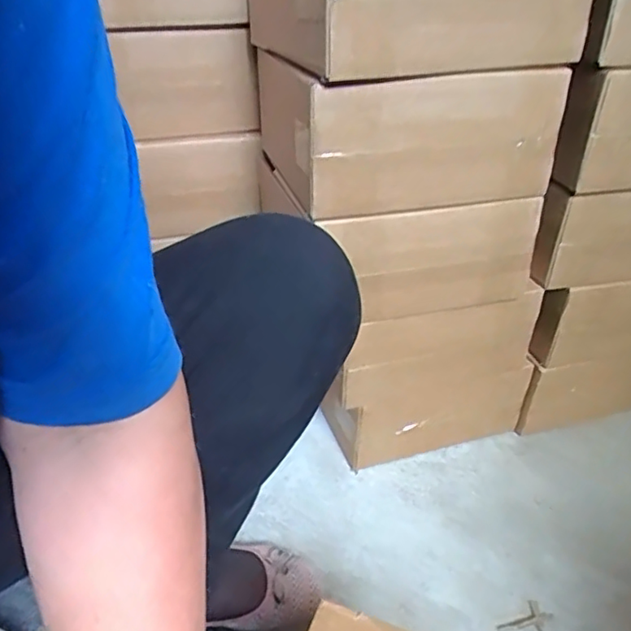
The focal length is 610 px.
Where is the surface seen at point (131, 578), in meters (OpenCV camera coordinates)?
(-0.084, 0.120, 0.276)

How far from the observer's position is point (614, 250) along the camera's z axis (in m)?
0.652

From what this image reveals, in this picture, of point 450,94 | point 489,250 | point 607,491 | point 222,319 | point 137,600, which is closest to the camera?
point 137,600

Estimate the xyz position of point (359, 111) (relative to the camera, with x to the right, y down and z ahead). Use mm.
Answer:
(39, -183, 543)

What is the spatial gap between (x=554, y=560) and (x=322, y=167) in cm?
51.7

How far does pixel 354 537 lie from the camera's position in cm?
73.0

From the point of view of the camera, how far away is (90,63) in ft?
0.811

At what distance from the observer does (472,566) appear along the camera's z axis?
69.5 cm

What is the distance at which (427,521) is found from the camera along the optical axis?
2.406 feet

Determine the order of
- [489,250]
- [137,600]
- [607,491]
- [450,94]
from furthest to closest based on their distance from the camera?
[607,491] > [489,250] > [450,94] > [137,600]

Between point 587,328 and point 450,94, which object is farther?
point 587,328

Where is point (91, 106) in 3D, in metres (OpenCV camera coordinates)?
(-0.093, -0.087, 0.251)

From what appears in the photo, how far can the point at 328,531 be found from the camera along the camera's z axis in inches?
29.03

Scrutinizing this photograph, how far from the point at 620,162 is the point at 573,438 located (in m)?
0.385

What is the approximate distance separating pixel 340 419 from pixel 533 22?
494 millimetres

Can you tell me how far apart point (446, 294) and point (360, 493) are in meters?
0.293

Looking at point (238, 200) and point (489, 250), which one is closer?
point (489, 250)

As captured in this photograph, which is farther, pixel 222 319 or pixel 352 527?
pixel 352 527

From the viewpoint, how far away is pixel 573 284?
68.9cm

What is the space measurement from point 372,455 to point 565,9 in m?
0.545

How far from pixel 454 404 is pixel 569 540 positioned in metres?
0.207

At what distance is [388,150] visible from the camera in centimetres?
57.3

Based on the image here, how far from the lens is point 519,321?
733 mm
